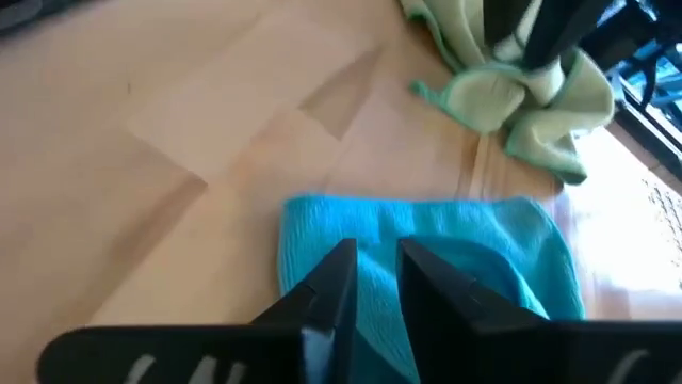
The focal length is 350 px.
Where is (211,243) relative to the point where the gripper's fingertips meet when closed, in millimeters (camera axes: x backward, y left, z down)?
(-28, 64, 2)

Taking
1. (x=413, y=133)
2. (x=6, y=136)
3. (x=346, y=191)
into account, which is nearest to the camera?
(x=6, y=136)

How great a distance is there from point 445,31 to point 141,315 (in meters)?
0.292

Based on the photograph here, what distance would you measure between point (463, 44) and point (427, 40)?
30 mm

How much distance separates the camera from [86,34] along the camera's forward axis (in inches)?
5.85

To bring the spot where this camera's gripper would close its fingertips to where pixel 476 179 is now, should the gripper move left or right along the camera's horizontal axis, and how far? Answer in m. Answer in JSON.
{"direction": "right", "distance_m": 0.083}

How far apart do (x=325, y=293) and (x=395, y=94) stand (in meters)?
0.198

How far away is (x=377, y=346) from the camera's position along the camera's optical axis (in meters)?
0.142

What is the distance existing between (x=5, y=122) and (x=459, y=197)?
8.80 inches

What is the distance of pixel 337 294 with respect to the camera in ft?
0.226

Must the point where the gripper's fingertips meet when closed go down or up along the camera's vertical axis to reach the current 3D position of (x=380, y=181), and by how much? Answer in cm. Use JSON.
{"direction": "up", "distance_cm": 2.5}

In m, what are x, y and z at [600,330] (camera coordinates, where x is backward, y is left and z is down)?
(-0.035, -0.026, 0.014)

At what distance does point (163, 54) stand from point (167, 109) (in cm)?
3.2

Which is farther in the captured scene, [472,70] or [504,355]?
[472,70]

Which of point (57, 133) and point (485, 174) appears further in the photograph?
point (485, 174)

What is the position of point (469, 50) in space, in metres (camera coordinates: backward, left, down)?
(-0.290, -0.104, -0.120)

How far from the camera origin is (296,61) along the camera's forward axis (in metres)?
0.207

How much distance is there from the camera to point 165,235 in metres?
0.130

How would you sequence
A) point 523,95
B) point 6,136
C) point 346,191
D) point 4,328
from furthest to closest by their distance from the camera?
point 523,95
point 346,191
point 6,136
point 4,328

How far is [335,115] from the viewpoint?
0.666ft

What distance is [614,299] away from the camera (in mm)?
267

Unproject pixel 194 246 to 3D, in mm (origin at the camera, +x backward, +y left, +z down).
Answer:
(-133, 59, 21)

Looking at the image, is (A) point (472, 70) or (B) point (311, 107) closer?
(B) point (311, 107)

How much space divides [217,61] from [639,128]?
54.1 cm

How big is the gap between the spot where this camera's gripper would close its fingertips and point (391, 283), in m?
0.055

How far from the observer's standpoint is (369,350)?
0.145 m

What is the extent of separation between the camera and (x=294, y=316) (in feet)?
0.198
